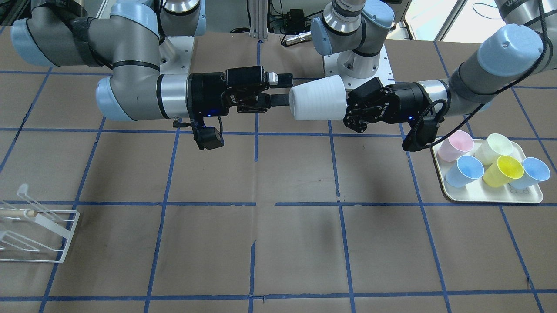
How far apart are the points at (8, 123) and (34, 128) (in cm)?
8.5
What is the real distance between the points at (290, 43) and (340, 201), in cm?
64.9
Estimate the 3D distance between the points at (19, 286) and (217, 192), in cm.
50.7
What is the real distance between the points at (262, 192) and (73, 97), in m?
0.721
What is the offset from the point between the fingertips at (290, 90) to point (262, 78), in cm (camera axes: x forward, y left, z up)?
-7.1, 4.5, 0.3
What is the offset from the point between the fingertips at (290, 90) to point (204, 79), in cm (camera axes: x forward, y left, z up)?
-3.4, 14.2, 1.1
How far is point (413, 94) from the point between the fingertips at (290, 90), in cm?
22.3
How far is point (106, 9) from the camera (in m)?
0.498
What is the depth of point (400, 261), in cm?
79.4
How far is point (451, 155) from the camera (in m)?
0.908
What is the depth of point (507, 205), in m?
0.886
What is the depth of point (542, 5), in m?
0.513
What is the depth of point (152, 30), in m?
0.519
